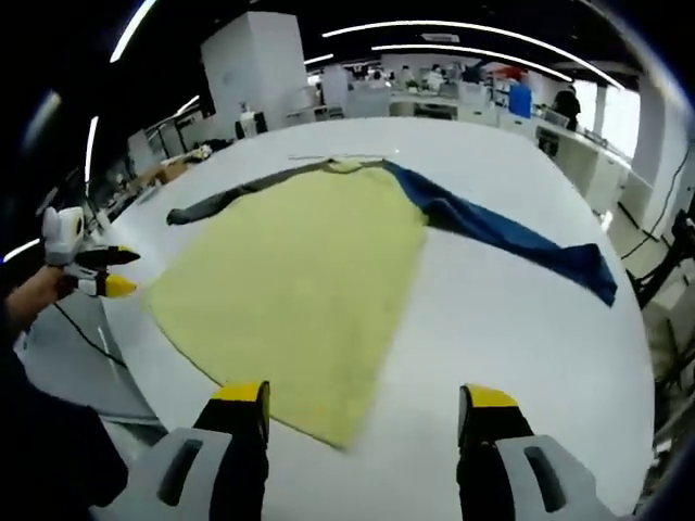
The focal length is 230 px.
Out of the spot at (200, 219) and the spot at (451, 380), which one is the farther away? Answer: the spot at (200, 219)
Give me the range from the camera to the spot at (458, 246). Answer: 0.228 m
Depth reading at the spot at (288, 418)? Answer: 0.133 m
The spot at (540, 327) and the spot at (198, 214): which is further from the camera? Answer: the spot at (198, 214)
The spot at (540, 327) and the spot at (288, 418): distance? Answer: 0.213 m
